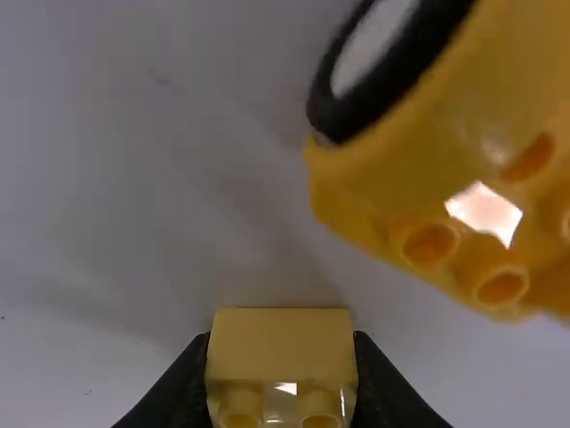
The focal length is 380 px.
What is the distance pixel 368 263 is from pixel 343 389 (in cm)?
2.6

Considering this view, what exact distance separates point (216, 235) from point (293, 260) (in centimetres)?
1.7

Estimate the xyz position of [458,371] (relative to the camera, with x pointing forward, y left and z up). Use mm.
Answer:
(108, -49, -45)

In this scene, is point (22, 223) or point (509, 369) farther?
point (509, 369)

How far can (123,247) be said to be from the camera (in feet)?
0.253

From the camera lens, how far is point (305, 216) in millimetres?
75

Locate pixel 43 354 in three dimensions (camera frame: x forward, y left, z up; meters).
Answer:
(0.094, 0.061, -0.035)

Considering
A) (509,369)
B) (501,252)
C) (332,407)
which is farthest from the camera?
(509,369)

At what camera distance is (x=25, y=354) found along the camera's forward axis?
3.70 inches

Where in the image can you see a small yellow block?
(279, 352)

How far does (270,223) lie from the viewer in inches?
2.98

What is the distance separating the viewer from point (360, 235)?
0.052m

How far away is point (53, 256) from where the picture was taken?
0.077 m

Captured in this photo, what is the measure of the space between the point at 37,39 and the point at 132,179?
0.083 ft

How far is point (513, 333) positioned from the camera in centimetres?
10.0

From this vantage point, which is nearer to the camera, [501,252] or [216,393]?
[501,252]

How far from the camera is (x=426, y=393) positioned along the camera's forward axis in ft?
0.373

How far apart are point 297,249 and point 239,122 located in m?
0.030
